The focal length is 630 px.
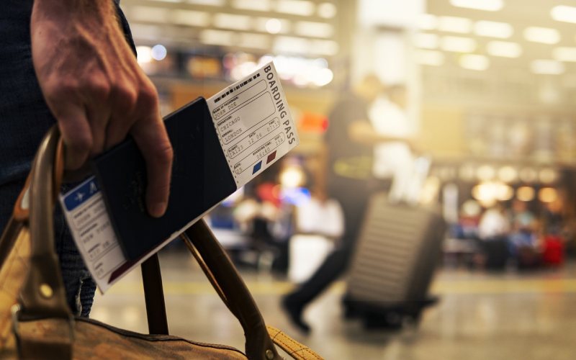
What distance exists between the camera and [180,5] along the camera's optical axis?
603 inches

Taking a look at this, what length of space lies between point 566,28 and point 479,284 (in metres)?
8.33

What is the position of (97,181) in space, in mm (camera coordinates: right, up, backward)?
(-197, -2, -657)

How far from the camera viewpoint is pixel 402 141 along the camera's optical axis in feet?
14.3

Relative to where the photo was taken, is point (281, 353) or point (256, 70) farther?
point (281, 353)

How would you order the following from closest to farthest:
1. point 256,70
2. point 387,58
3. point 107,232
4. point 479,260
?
point 107,232 < point 256,70 < point 387,58 < point 479,260

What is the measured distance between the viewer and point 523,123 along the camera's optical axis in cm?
1862

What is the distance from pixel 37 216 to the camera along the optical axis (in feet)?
1.83

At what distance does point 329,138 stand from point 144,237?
12.3 feet

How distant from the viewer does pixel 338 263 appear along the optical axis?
426cm

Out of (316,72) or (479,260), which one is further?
(316,72)

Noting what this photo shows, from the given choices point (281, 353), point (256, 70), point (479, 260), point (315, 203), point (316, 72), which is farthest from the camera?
point (316, 72)

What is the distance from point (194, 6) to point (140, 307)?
11974mm

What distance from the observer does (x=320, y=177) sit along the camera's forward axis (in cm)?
1652

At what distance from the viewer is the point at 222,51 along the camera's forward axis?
16766mm

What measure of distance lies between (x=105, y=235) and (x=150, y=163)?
0.09 metres

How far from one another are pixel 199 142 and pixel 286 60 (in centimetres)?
1599

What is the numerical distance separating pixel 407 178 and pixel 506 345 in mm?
1292

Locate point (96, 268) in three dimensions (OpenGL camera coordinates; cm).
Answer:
(-20, -9, -65)

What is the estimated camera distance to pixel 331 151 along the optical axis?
4355 millimetres

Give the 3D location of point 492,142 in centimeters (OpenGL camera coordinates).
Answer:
(592, 108, -1841)

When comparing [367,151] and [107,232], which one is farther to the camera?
[367,151]

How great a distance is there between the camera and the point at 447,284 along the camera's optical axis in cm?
826
